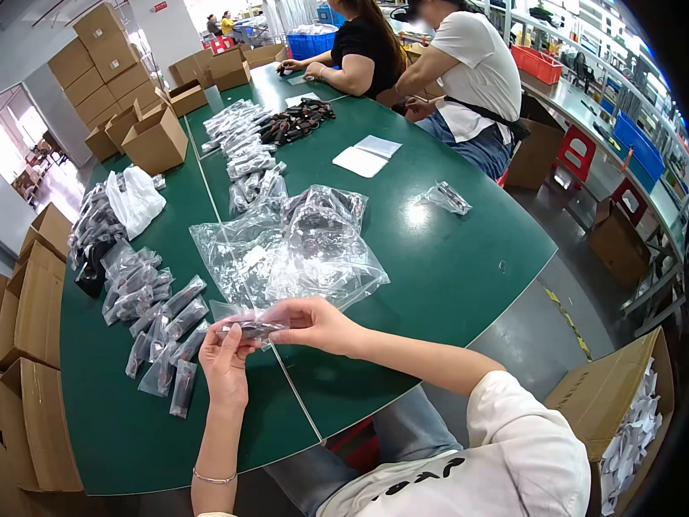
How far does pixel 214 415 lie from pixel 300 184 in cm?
48.2

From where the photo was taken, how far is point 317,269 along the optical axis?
0.448 metres

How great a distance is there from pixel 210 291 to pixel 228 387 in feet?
0.718

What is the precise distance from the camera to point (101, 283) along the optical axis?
448mm

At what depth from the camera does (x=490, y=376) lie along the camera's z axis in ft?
0.951

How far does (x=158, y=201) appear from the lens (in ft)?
1.775

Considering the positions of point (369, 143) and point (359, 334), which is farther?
point (369, 143)

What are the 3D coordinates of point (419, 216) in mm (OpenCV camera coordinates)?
(147, -81, 496)

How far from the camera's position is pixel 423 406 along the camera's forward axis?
44.1 centimetres

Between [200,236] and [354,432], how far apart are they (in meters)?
0.961

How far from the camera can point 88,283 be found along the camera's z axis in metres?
0.435

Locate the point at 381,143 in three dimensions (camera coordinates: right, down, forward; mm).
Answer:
(101, -287, 618)

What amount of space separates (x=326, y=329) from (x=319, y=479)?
0.356 m

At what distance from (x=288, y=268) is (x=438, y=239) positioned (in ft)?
0.905

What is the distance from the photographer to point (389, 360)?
302mm

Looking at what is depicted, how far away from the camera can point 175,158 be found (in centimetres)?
64.6

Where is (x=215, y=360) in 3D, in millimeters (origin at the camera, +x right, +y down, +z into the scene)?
(-158, 129, 285)

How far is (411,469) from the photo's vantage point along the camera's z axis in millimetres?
355

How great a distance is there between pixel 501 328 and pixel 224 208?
123.3 centimetres
